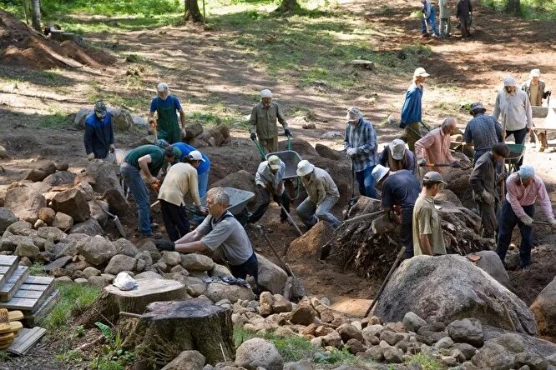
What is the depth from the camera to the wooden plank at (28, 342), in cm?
633.8
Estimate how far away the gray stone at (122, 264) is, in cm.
854.7
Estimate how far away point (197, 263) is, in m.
8.992
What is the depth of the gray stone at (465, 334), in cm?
702.3
